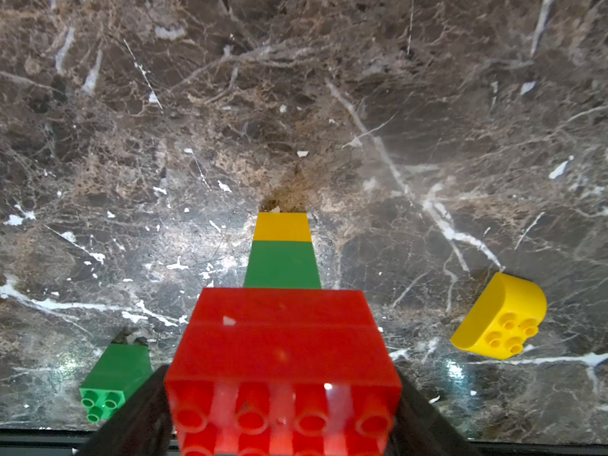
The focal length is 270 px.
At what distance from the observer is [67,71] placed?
0.436 ft

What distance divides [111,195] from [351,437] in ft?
0.586

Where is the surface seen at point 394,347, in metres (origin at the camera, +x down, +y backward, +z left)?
(0.091, -0.230, -0.073)

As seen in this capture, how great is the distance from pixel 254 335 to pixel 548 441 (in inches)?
14.61

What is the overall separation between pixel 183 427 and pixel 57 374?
25.6 cm

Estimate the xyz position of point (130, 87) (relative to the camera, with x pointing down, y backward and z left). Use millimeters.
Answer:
(-73, -139, 98)

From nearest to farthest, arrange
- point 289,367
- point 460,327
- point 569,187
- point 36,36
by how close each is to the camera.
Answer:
point 289,367, point 36,36, point 569,187, point 460,327

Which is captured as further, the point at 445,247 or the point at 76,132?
the point at 445,247

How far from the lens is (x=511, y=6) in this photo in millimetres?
143

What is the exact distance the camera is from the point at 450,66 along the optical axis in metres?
0.151

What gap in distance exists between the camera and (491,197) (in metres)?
0.183

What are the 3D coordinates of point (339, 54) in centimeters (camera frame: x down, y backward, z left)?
(-8.6, -14.4, -1.8)

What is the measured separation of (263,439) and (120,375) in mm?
177

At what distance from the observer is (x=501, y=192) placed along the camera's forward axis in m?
0.182

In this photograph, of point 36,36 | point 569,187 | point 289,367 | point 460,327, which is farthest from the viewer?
point 460,327

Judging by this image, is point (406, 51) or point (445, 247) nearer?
point (406, 51)

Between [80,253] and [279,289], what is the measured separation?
0.169 m

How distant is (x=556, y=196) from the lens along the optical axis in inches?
7.33

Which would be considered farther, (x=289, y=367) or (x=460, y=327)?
(x=460, y=327)

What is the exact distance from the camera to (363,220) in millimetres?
182

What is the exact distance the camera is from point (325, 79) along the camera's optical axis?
0.485 feet

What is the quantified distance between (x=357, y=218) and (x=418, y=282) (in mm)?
69

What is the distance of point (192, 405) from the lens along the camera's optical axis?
66 millimetres
